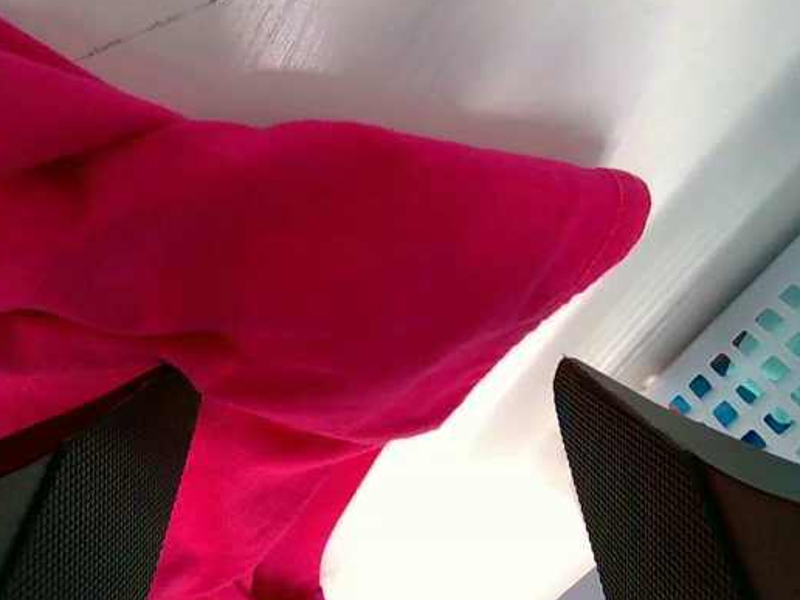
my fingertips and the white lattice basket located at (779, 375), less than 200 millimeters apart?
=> yes
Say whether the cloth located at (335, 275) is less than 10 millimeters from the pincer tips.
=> no
